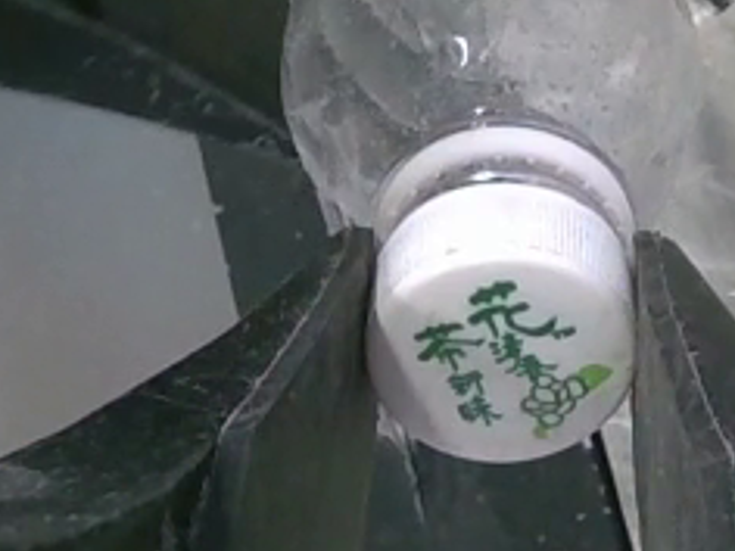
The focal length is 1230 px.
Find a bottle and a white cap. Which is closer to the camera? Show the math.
Bottle: at (487, 45), depth: about 15.3 cm
White cap: at (502, 340), depth: about 12.6 cm
Comparison: 12.6 < 15.3
Closer: white cap
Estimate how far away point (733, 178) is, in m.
0.368
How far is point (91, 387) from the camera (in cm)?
45.1
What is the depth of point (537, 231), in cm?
12.4
